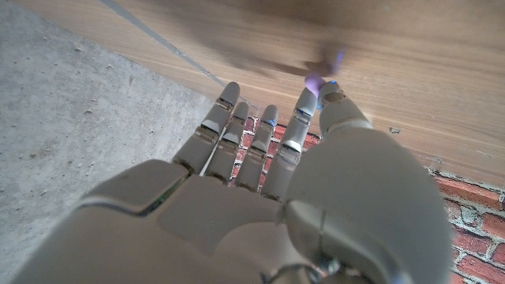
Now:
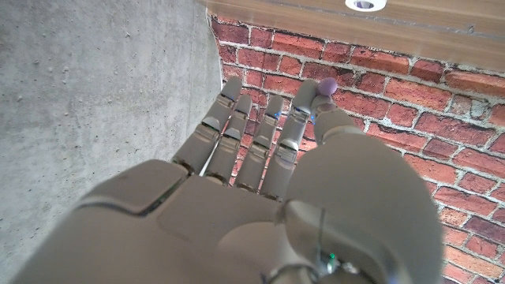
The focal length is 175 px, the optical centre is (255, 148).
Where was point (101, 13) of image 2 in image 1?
[135, 119]
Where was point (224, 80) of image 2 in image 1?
hidden
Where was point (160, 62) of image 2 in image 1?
[174, 149]
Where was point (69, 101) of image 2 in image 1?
[84, 190]
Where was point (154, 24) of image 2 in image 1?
[175, 121]
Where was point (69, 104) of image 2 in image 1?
[84, 193]
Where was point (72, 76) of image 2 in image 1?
[95, 168]
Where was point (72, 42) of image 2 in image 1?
[105, 142]
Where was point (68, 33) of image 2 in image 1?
[104, 136]
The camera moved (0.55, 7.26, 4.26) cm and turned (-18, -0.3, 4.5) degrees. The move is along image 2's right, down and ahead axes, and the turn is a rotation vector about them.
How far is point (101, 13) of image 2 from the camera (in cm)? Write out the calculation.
In image 1: (135, 119)
Lens distortion: small, but non-square pixels can throw off triangulation
Estimated depth ≈ 33.6 cm
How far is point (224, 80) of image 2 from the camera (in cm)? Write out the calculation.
In image 1: hidden, so can't triangulate
Estimated depth ≈ 80.1 cm
